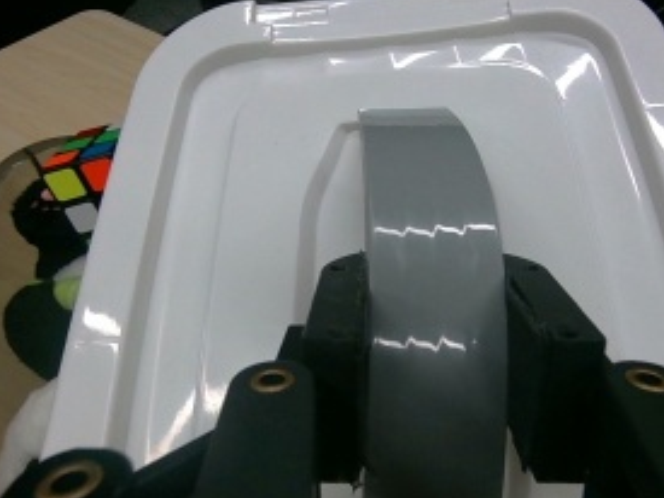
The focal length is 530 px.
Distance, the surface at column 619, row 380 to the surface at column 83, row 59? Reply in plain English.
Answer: The distance is about 65 cm.
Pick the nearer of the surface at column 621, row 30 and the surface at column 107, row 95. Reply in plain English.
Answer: That would be the surface at column 621, row 30.
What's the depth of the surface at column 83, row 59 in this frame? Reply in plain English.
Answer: Roughly 59 cm.
